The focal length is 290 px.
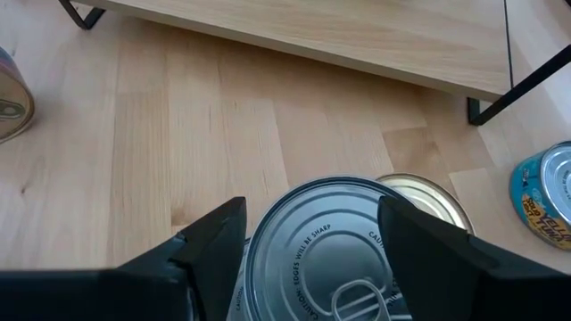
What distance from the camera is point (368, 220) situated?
13.3 centimetres

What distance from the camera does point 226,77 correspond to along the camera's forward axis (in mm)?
281

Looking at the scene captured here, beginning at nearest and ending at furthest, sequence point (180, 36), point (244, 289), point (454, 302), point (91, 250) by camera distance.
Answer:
point (454, 302), point (244, 289), point (91, 250), point (180, 36)

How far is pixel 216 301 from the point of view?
0.074 meters

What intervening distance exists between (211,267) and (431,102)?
281mm

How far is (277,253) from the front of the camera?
13.1cm

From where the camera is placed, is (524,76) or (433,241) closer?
(433,241)

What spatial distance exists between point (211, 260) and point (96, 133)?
23.6 centimetres

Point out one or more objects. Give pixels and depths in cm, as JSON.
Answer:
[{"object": "gold lid", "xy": [428, 201], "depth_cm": 19.9}]

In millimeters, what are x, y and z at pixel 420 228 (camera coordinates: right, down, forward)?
(37, 19, 79)

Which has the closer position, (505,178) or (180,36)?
(505,178)

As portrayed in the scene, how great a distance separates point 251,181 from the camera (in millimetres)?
241

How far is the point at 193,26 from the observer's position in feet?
0.828

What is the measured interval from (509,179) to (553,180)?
0.033 metres

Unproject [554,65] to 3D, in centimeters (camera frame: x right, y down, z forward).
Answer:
(18.6, -6.5, 19.8)

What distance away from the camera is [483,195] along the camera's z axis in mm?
249

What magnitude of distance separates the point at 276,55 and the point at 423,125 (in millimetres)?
159

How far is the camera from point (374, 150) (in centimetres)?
25.9
